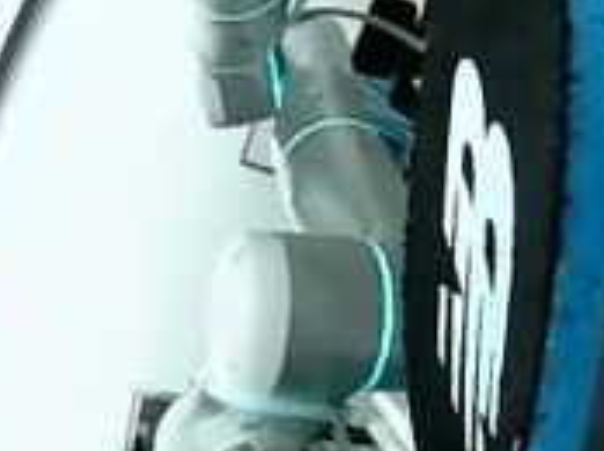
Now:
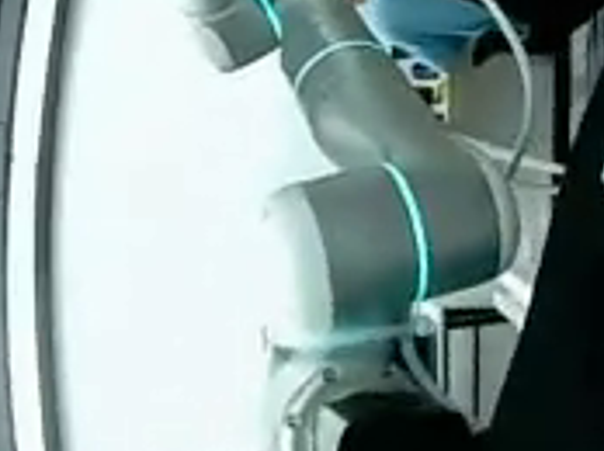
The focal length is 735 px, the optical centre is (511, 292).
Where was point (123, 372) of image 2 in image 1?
out of view
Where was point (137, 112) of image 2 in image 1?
[66, 142]
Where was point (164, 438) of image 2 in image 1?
out of view
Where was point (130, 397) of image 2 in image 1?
out of view
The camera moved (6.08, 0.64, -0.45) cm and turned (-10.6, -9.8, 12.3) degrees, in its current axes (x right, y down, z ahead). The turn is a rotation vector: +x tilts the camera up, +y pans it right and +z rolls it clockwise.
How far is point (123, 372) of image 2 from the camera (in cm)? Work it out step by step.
In image 1: out of view, so can't triangulate
Depth by eye ≈ 297.4 cm
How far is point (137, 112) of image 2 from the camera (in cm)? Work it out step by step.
In image 1: (66, 142)
Lens distortion: too large to triangulate
Depth by eye ≈ 290.9 cm
